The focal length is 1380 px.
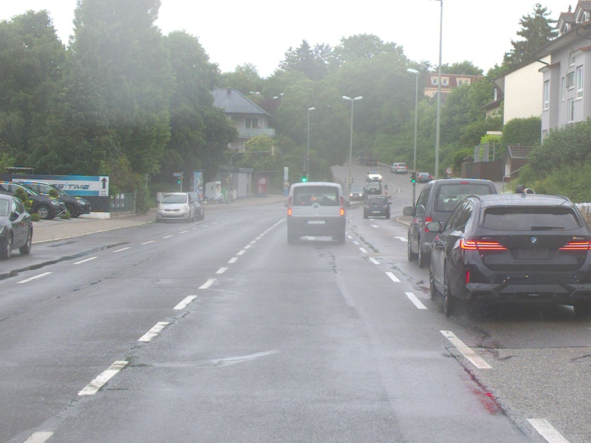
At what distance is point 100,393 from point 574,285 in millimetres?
6799

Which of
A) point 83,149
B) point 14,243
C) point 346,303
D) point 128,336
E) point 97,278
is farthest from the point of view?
point 83,149

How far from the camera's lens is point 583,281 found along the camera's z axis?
615 inches

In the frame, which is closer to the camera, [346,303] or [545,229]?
[545,229]

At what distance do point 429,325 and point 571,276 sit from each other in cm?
175

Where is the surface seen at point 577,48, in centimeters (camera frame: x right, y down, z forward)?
(1553, -943, 7542)

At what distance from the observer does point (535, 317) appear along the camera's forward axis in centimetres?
1595

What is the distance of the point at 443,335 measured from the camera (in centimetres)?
1533

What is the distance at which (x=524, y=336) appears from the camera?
50.7ft

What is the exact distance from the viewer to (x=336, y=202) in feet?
133

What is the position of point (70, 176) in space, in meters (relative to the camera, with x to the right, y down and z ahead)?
(-11.70, -2.34, 71.90)

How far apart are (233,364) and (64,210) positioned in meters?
50.8

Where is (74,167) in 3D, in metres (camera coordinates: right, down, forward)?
(-11.64, -2.85, 72.92)

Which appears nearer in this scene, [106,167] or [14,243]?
[14,243]

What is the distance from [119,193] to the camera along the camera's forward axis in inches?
2830

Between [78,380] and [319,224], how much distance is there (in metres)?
29.2

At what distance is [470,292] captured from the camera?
15.6m

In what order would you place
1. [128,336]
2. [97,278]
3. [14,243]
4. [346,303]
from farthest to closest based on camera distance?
[14,243]
[97,278]
[346,303]
[128,336]

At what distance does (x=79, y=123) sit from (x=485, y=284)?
5972 centimetres

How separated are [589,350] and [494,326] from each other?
230 centimetres

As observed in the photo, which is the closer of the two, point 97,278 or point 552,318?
point 552,318

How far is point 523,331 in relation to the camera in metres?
15.6

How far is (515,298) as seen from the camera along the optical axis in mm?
15600
